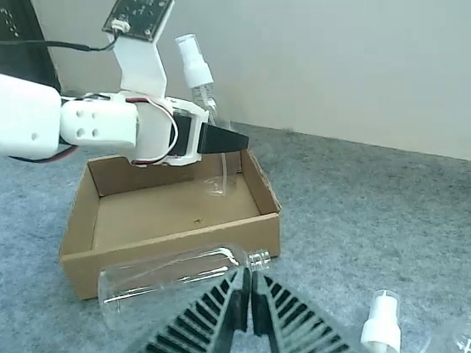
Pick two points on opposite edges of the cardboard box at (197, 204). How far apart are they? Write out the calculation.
Actual size: about 15.7 cm
Endpoints: (64, 234), (271, 188)
Apparent size = sqrt((271 - 64)^2 + (234 - 188)^2) = 212 px
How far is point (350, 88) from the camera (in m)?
0.443
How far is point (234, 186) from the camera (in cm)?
39.0
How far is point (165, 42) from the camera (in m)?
0.533
